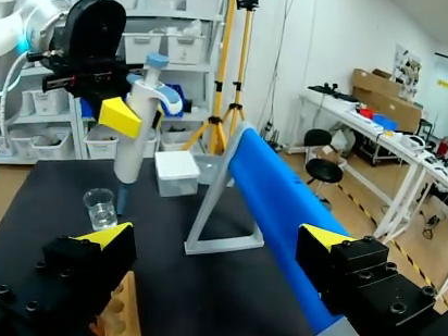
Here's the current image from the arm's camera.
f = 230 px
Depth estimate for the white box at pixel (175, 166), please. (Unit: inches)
23.3
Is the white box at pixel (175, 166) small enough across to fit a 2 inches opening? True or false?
false
